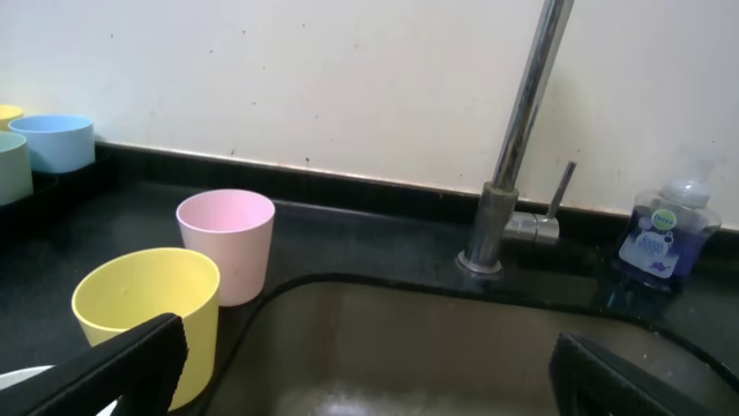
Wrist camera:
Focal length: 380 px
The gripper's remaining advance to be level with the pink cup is 13.0 centimeters.
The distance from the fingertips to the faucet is 26.5 centimeters.
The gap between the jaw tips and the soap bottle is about 37.1 centimeters.
